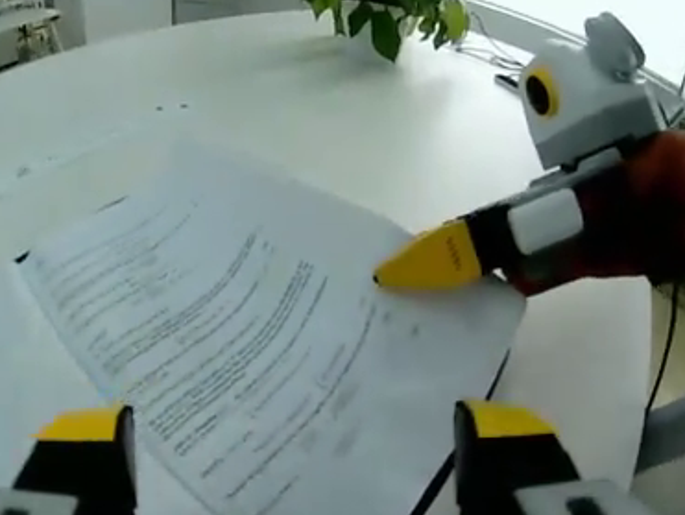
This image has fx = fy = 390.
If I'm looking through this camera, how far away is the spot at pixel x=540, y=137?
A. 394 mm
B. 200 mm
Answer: B.
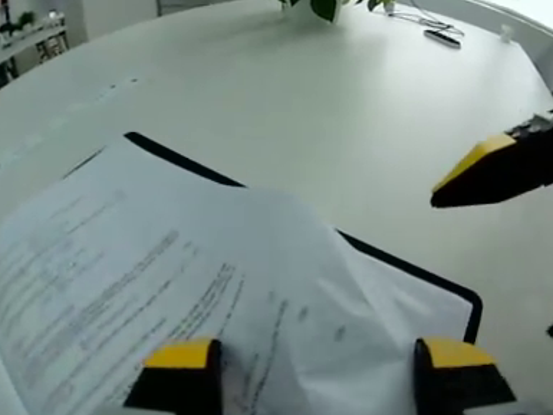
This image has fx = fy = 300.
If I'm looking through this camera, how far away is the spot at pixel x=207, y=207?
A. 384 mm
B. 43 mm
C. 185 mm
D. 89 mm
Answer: C.
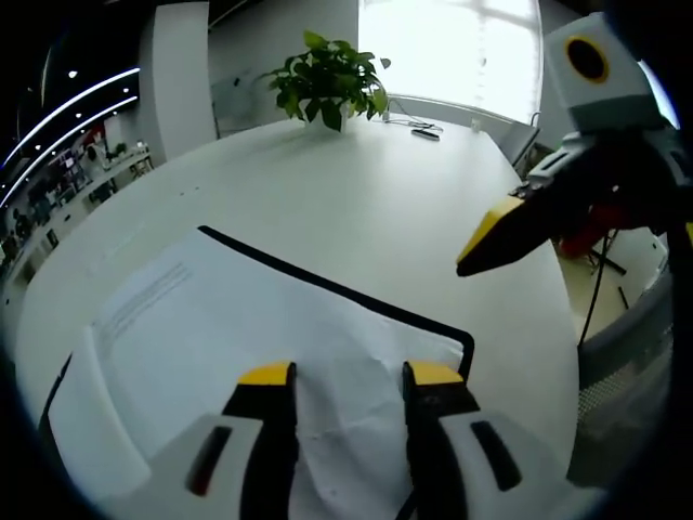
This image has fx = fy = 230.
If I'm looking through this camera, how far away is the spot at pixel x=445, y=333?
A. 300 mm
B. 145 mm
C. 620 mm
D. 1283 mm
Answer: B.
